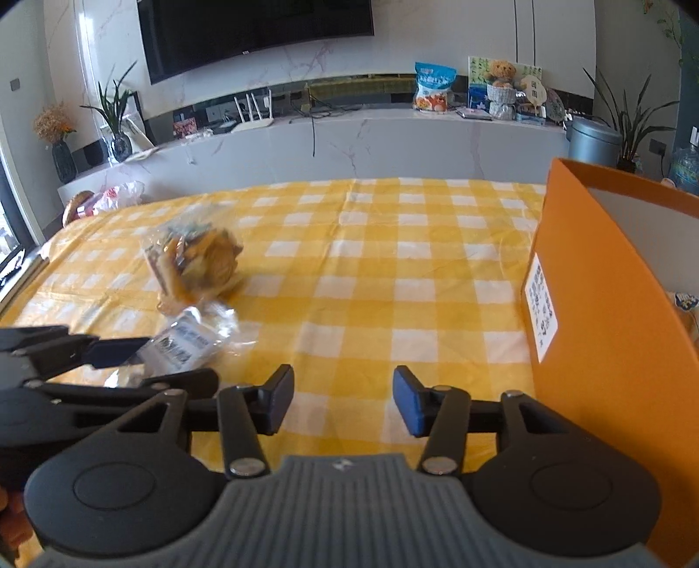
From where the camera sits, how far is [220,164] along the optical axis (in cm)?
142.5

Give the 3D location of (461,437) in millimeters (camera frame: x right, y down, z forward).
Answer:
(26, 32, 66)

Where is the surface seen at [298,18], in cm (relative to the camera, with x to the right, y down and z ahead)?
(-20.8, -122.4, 105.6)

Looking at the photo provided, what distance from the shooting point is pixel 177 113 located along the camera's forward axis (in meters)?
1.50

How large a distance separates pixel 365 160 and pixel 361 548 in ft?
4.79

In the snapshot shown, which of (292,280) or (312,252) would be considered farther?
(312,252)

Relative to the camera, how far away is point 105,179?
1526 mm

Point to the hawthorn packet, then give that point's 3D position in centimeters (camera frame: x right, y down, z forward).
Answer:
[188, 343], at (-9.0, 2.8, 17.2)

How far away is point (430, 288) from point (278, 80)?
1585mm

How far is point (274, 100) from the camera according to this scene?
1395 mm

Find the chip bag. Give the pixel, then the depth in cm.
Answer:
[197,267], 21.4 cm

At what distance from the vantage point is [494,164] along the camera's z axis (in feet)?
4.17

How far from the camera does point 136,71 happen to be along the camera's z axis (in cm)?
128.3

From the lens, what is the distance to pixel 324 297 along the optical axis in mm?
253

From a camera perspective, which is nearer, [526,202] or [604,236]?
[604,236]

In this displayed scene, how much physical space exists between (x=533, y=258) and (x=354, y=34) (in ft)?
4.69

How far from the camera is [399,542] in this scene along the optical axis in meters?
0.04

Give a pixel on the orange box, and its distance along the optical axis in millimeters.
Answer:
(612, 306), 93 millimeters

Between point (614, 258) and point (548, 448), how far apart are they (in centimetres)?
8.3

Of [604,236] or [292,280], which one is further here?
[292,280]
